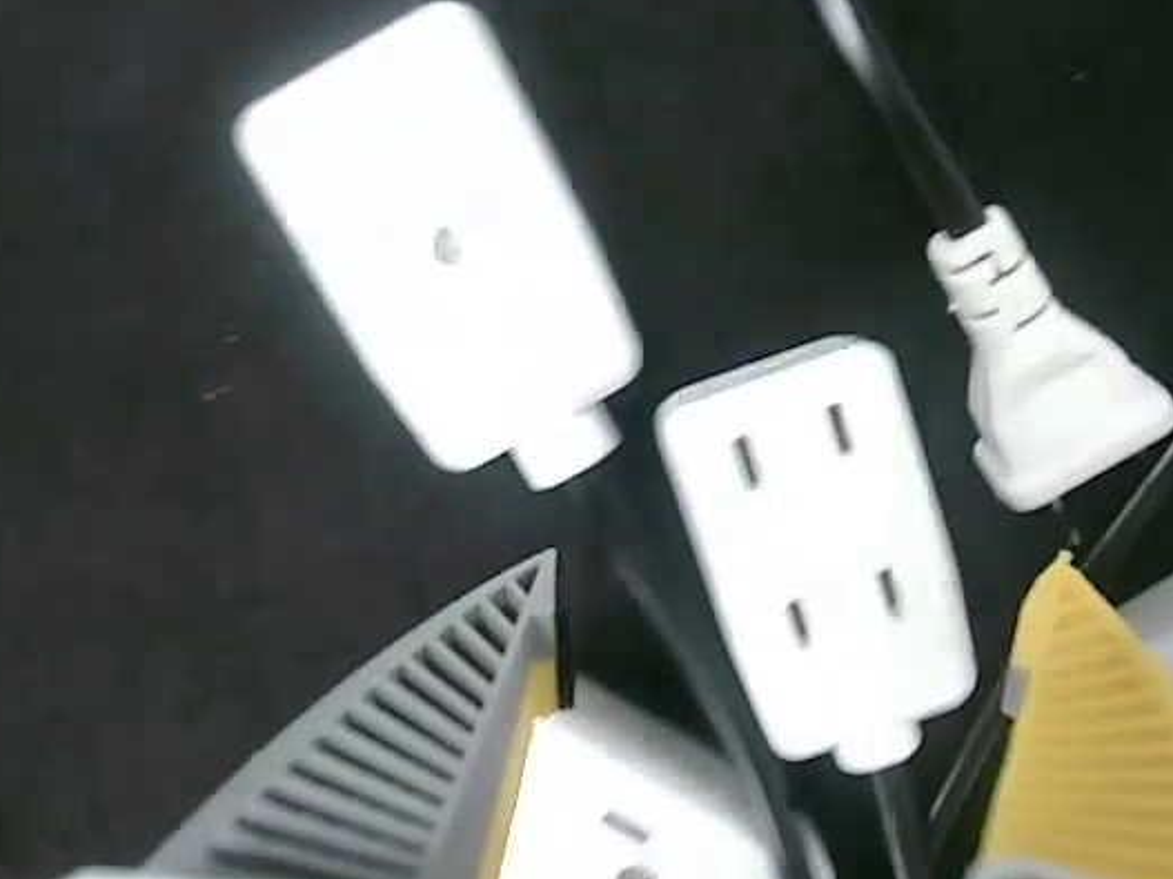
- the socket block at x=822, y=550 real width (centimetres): 3
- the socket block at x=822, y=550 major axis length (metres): 0.05
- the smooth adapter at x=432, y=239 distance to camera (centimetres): 11
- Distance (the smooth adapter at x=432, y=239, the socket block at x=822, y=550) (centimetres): 5
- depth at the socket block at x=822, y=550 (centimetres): 11
